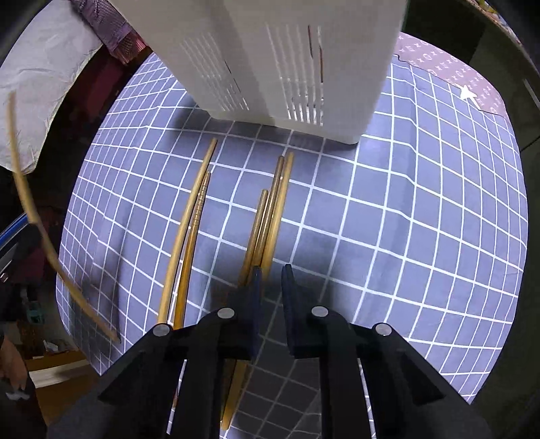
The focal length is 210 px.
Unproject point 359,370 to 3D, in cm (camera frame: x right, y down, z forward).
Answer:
(2.8, 4.5, 4.7)

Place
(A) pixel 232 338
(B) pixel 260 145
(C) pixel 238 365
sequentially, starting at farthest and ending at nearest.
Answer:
1. (B) pixel 260 145
2. (C) pixel 238 365
3. (A) pixel 232 338

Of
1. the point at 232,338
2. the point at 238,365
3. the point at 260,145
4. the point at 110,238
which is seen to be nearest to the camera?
the point at 232,338

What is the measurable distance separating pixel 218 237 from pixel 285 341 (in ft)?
0.29

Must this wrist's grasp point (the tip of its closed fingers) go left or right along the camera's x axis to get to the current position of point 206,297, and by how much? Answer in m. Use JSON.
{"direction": "left", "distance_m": 0.046}

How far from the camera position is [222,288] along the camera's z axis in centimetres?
14.1

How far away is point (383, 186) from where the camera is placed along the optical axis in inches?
5.05

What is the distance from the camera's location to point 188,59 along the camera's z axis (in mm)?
89

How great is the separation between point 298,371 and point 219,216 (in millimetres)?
128

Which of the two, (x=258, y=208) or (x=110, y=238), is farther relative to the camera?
(x=110, y=238)

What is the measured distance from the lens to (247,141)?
156mm

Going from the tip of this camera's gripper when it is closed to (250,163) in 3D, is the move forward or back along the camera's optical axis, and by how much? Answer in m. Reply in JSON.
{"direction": "forward", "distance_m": 0.023}

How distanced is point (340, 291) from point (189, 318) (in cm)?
11.4

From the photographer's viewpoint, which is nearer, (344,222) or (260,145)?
(344,222)

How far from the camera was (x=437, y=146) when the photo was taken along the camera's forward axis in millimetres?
123

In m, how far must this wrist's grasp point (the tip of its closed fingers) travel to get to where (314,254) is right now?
0.03

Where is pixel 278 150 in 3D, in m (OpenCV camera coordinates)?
(0.008, -0.054, 0.149)

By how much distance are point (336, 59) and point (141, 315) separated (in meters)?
0.23

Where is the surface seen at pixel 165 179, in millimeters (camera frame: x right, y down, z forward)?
(-92, -39, 168)

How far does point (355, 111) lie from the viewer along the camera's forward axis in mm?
99

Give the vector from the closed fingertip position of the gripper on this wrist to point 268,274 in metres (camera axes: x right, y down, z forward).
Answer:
(-0.001, -0.002, 0.006)

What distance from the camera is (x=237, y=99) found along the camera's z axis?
0.13m

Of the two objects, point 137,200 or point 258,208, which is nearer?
point 258,208

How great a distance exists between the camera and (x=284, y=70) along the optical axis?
0.09 m

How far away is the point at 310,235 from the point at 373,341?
0.271 ft

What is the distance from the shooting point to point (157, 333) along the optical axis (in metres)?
0.06
